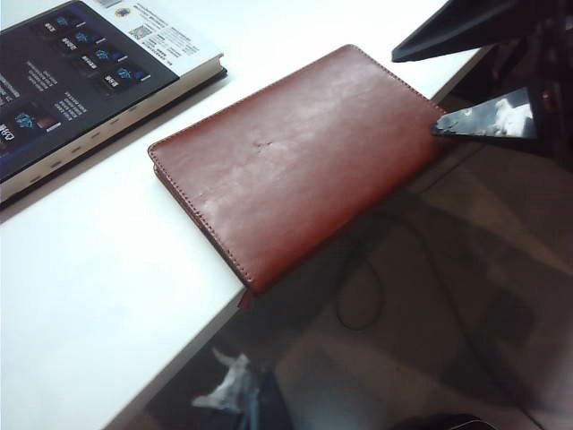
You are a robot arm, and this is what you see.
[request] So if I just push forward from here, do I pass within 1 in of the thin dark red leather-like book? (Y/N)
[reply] N
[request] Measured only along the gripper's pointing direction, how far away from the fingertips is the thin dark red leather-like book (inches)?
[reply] 8.5 in
